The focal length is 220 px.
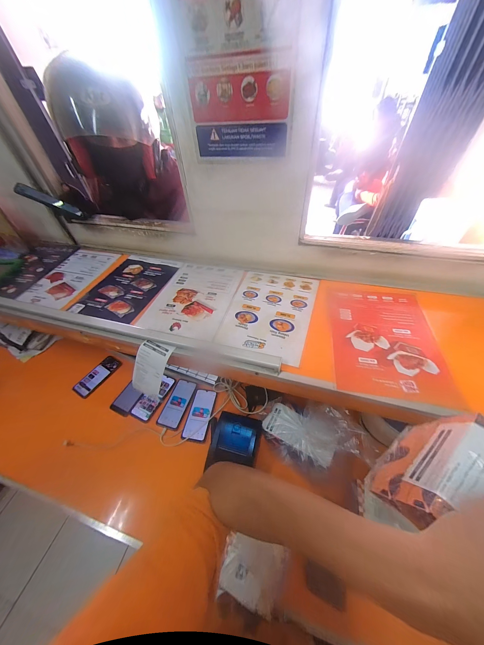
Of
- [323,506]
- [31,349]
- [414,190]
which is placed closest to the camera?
[323,506]

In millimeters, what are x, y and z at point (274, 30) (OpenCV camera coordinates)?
(54, -484, 371)

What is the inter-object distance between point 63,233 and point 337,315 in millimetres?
1024

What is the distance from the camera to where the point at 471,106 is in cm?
143.6

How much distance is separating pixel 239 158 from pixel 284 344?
1.501 ft

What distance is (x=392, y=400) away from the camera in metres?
0.39

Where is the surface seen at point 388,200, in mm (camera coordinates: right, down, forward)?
(1288, -1071, 1967)

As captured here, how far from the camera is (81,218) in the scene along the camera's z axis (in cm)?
79.2

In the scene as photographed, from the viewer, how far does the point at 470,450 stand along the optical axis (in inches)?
7.93

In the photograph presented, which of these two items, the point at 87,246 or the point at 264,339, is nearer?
the point at 264,339

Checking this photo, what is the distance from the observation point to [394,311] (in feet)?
1.75

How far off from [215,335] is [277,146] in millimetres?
433

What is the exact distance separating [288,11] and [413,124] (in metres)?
1.98

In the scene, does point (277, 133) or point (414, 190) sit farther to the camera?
point (414, 190)

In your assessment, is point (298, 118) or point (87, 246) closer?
point (298, 118)

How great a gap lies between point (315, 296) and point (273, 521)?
1.547 ft

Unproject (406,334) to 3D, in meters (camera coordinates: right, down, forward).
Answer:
(0.359, 0.027, 0.487)

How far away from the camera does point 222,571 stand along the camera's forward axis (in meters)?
0.43

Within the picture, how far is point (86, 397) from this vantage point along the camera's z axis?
83.6cm

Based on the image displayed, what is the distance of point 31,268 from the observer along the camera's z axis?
809 millimetres

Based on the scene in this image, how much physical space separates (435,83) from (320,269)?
73.89 inches

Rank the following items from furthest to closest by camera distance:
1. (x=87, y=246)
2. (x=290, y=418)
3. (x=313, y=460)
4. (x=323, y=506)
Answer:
(x=87, y=246), (x=290, y=418), (x=313, y=460), (x=323, y=506)

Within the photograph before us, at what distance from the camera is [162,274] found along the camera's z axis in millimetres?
716
